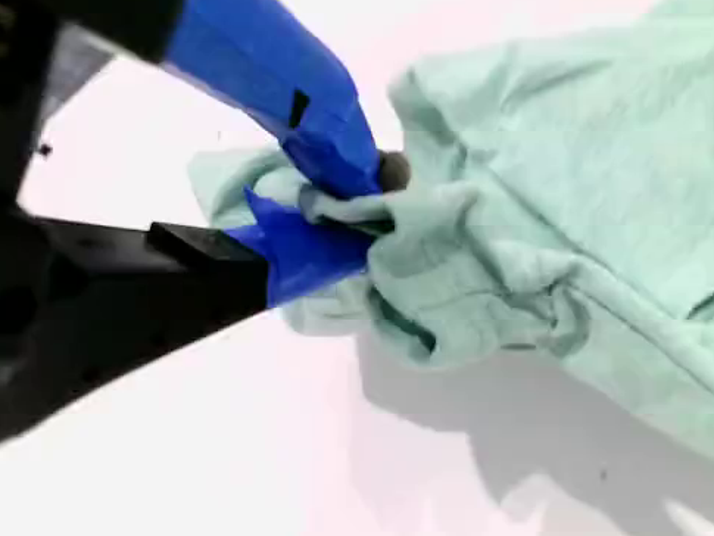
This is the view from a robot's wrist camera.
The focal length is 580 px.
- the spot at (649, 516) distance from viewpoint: 118 millimeters
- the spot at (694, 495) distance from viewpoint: 113 millimeters
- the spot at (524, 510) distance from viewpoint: 139 millimeters
